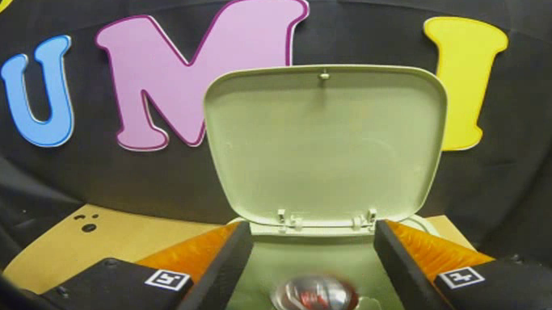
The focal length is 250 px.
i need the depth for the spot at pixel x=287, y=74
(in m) 0.178
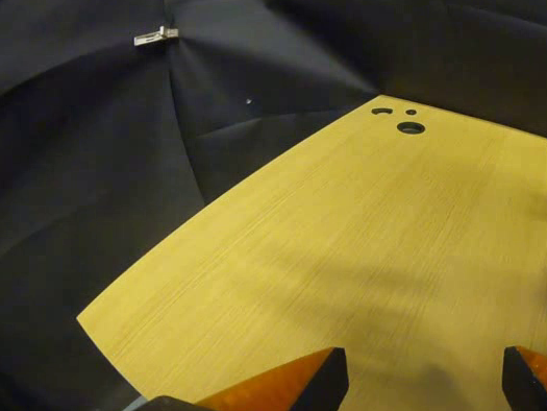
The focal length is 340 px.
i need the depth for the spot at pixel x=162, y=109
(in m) 0.691
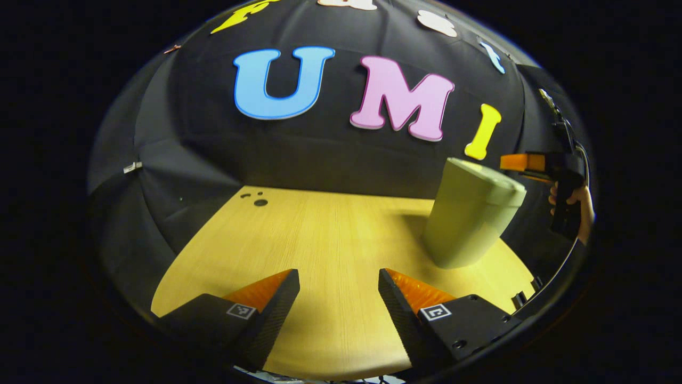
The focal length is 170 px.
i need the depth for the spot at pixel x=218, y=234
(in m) 0.396
